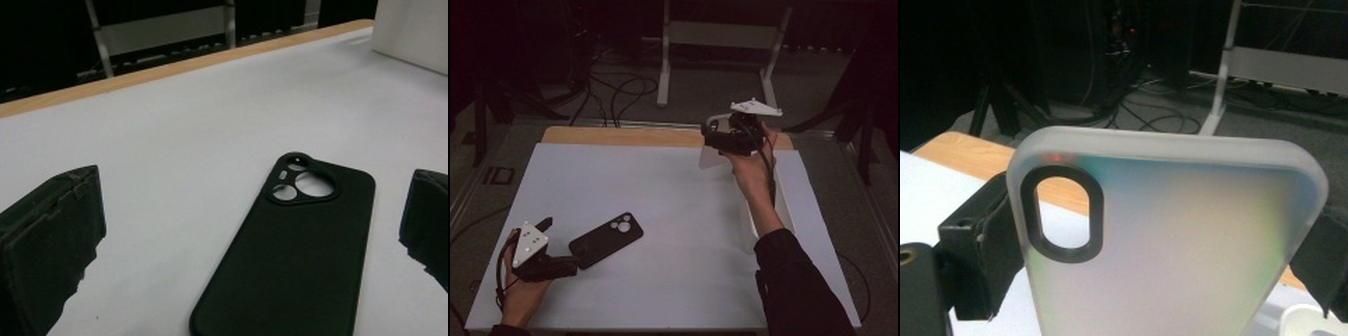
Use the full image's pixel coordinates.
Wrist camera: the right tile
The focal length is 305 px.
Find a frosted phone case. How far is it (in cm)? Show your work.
Location: (1173, 245)
Endpoints: (1018, 231), (1309, 231)
Size in the image = 1309 - 1018 = 291 px
Real size ~ 7.0 cm
Depth = focal length * real size / size in the image = 305 * 7.0 / 291 = 7.3 cm
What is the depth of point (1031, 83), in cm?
142.9
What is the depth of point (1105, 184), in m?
0.066
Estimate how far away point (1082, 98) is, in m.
1.600
